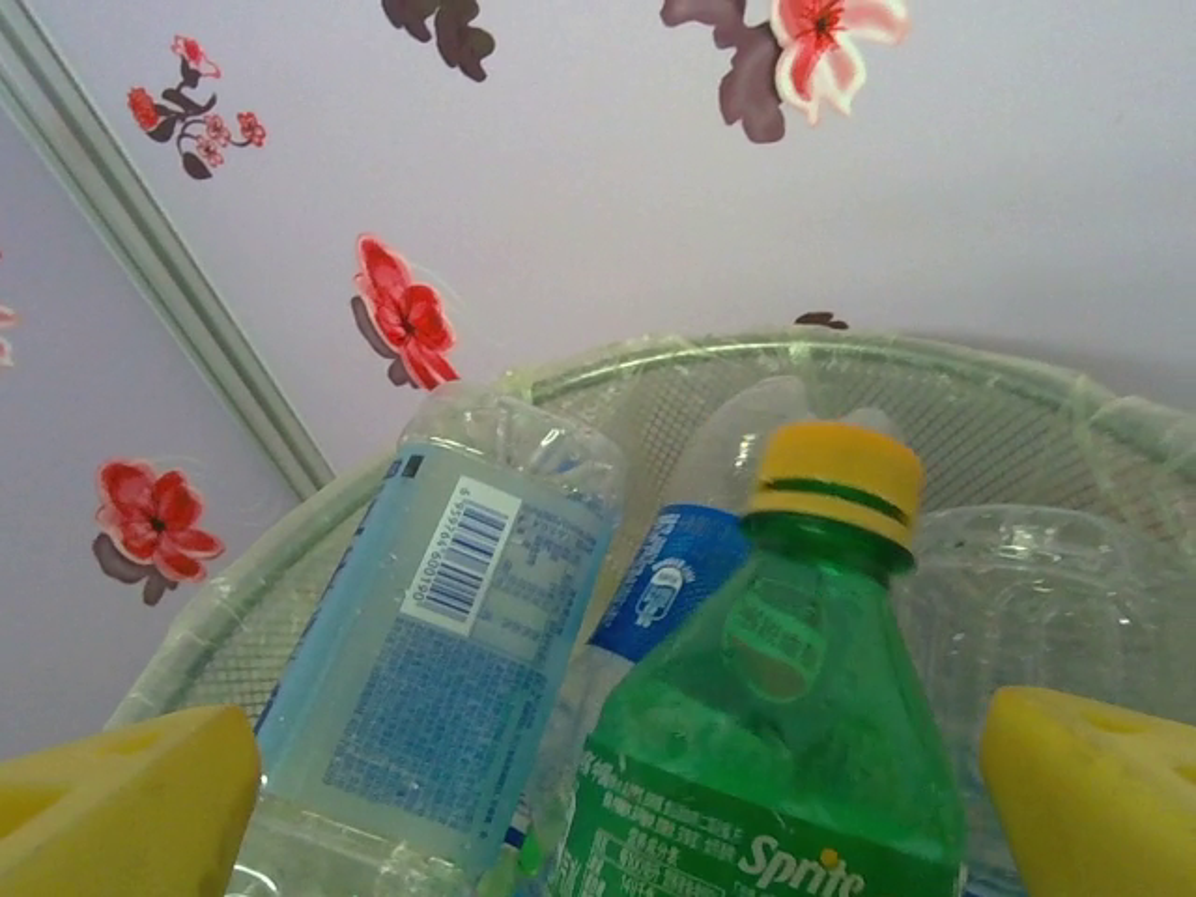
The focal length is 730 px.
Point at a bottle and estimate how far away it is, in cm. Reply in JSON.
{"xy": [404, 718], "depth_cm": 14.0}
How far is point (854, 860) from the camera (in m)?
0.10
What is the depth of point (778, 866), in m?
0.10
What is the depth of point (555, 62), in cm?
31.2
